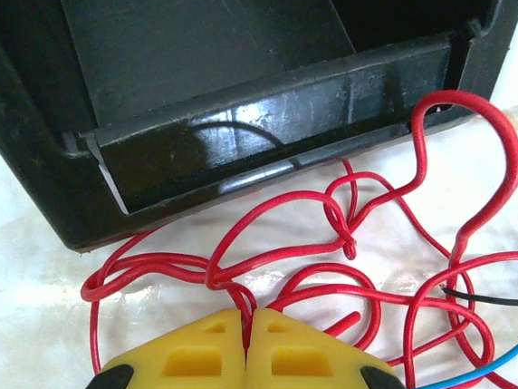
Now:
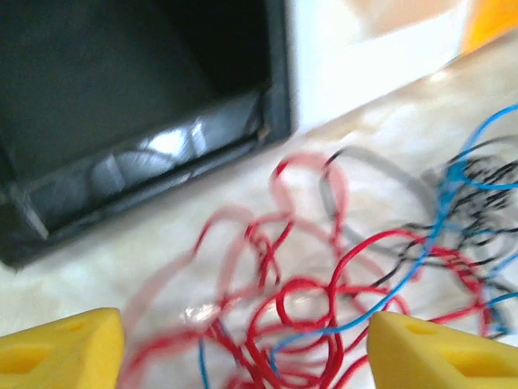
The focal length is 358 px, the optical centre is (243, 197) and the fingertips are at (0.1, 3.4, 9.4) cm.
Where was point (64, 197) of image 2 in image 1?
[156, 160]
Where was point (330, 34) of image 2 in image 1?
out of view
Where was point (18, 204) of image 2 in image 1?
[95, 159]
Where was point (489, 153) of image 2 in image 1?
out of view
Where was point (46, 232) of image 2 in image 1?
[125, 206]
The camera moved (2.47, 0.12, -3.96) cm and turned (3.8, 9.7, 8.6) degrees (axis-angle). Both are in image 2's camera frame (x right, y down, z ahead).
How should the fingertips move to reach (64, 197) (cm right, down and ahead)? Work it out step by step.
Same point in image 1: (156, 160)
Lens distortion: small
With the camera's turn undone = (156, 160) rotated by (-3.8, -9.7, -8.6) degrees = (86, 201)
Parallax in x = 86 − 64 = 22 px
Pixels from centre = 86 − 243 = -157 px
Depth = (focal length × move right − pixels from centre × move ahead) / parallax = (358 × 2.47 − (-157) × (-3.96)) / 22 = (884.26 − 621.72) / 22 = 262.54 / 22 = 11.9 cm
Right of the camera = (x − centre x) × depth / focal length = (64 − 243) × 11.9 / 358 = -6.0 cm
Down from the camera = (y − centre y) × depth / focal length = (197 − 197) × 11.9 / 358 = 0.0 cm
From the fingertips = (right, down, depth) − fingertips = (-6.0, 0.0, 11.9) − (0.1, 3.4, 9.4) = (-6.1, -3.4, 2.5) cm
If I closed now, would that point be between the fingertips? no
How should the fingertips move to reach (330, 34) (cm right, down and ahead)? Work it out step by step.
Same point in image 1: out of view, so can't triangulate
Estimated depth ≈ 14.4 cm
Right of the camera = (x − centre x) × depth / focal length = (330 − 243) × 14.4 / 358 = 3.5 cm
Down from the camera = (y − centre y) × depth / focal length = (34 − 197) × 14.4 / 358 = -6.6 cm
From the fingertips = (right, down, depth) − fingertips = (3.5, -6.6, 14.4) − (0.1, 3.4, 9.4) = (3.4, -10.0, 5.0) cm
If I closed now, would that point be between the fingertips? no
